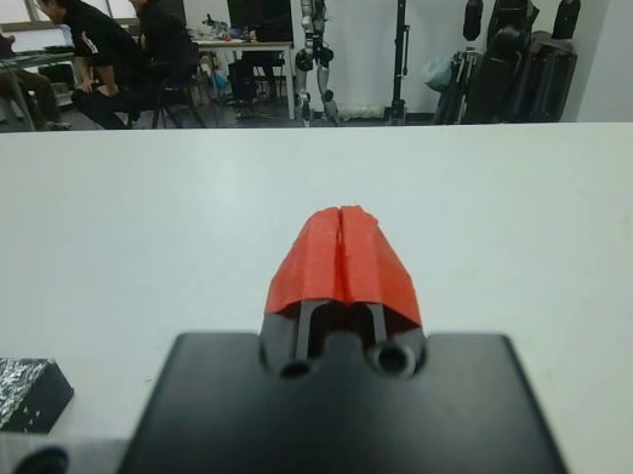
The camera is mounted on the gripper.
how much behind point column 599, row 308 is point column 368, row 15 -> ~91.8 inches.
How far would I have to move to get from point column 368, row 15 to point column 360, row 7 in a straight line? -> ~2.7 inches.
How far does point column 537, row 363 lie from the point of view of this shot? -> ~7.4 inches.
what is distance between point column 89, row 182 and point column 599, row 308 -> ~21.1 inches.
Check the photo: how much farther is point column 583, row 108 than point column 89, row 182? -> ~66.5 inches.
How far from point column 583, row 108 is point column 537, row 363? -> ~103.8 inches.
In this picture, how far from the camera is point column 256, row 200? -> ~15.7 inches.
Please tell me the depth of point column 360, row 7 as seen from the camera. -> ~100.2 inches.
